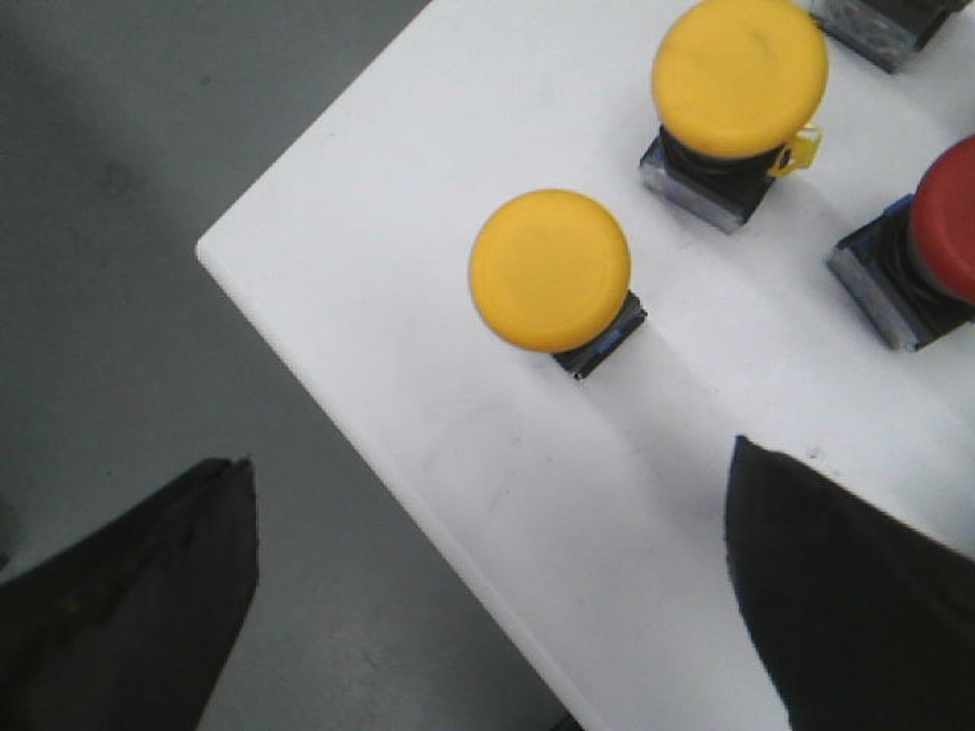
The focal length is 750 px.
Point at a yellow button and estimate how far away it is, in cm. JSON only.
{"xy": [550, 259], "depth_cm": 17.2}
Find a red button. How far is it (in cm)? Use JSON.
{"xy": [942, 209], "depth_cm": 15.6}
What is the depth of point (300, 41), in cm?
112.3
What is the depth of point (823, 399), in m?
0.226
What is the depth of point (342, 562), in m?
1.020
